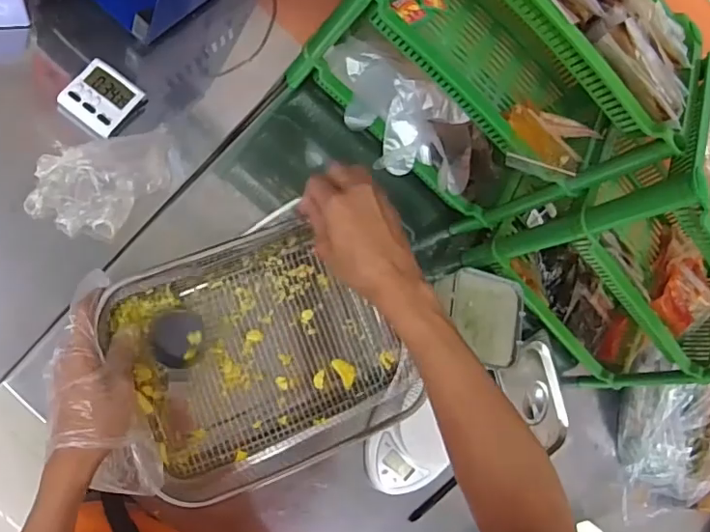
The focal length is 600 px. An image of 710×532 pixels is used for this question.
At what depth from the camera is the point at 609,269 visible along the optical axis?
1.915ft

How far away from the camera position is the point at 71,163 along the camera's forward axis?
509 mm

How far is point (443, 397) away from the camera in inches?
18.26

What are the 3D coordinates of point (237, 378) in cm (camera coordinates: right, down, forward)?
(-11.1, 10.8, 56.1)

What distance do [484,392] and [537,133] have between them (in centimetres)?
26.3

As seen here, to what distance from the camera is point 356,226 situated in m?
0.492

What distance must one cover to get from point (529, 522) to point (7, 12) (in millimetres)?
671

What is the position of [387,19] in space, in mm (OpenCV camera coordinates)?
(40, -224, 519)

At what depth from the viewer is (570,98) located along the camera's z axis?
0.658m

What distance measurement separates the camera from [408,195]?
2.446 feet

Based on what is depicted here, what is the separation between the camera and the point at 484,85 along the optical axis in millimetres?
600

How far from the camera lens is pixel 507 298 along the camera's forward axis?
688 mm

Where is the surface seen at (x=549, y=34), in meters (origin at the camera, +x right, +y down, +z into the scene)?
(0.172, -0.185, 0.453)

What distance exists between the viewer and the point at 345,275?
49.7cm
